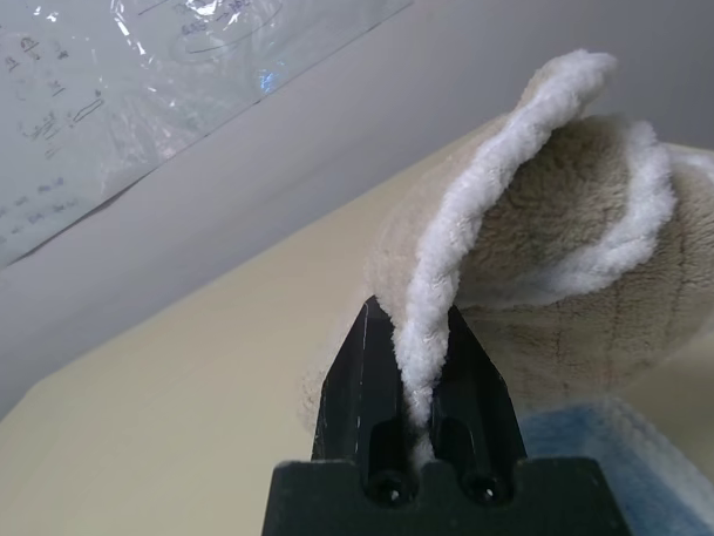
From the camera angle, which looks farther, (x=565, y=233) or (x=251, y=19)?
(x=251, y=19)

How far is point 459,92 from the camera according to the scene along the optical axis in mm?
914

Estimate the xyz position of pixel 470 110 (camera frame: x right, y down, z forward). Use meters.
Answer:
(0.232, -0.320, 0.933)

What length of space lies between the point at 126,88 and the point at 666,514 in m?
0.973

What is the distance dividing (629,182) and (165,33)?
91.3 cm

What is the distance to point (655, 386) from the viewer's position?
0.720 feet

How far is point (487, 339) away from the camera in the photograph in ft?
0.446

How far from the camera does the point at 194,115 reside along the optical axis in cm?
88.1

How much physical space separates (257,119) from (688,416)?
2.809 ft

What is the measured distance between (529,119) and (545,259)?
3.9 cm

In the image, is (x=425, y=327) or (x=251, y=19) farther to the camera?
(x=251, y=19)

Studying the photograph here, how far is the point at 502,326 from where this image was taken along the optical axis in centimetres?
13.6

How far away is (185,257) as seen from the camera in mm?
1001

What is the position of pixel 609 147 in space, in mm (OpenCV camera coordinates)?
(63, -30, 114)

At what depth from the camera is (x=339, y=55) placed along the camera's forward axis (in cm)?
86.5

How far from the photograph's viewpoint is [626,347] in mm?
136

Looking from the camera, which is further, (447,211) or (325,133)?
(325,133)
